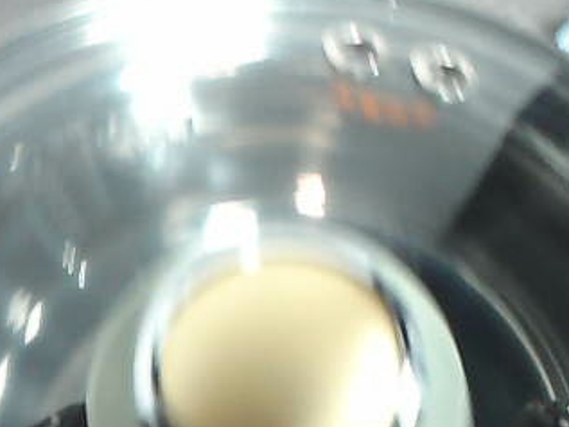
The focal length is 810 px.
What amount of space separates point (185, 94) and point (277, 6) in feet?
0.114

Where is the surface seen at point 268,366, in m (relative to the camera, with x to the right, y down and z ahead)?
(-0.003, 0.024, 0.126)

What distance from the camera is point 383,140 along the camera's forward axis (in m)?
0.235

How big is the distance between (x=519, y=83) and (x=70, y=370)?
158mm

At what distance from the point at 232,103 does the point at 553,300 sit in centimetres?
10.7

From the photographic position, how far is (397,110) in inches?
8.99

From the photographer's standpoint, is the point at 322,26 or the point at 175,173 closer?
the point at 322,26

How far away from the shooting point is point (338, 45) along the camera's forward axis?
8.82 inches

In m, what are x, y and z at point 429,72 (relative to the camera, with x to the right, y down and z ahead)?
(0.039, -0.038, 0.220)

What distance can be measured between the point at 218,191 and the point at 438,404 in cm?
12.5

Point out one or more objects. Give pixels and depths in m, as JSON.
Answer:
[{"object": "green knob", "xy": [284, 388], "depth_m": 0.125}]

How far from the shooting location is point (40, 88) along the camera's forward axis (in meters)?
0.215

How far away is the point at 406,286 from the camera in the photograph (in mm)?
143

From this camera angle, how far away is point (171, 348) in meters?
0.128

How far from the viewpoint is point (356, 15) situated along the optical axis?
0.221 meters

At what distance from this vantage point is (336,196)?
0.249 m

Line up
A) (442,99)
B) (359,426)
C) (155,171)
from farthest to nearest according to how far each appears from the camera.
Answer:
(155,171) > (442,99) > (359,426)

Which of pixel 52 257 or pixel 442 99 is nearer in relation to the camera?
pixel 442 99
